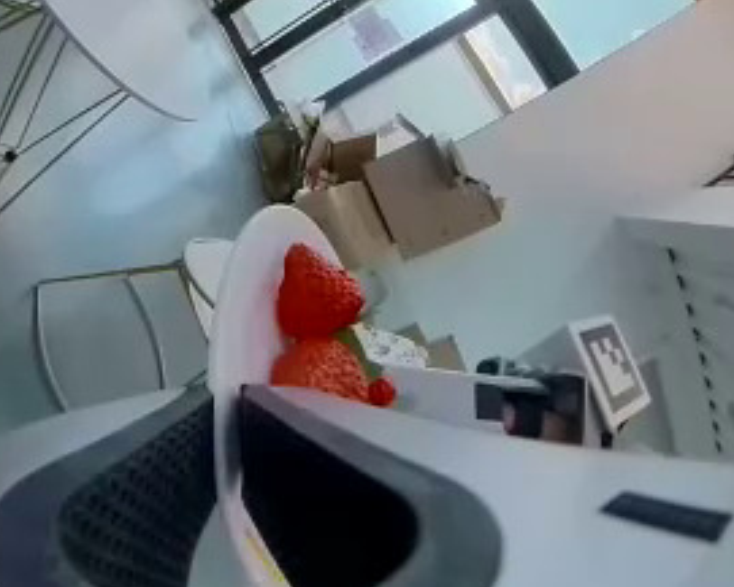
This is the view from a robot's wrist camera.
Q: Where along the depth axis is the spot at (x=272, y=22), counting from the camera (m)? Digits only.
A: 3.4
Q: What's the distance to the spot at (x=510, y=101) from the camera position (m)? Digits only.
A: 3.4
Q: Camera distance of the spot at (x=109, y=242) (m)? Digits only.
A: 1.1
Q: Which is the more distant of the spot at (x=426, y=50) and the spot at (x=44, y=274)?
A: spot at (x=426, y=50)
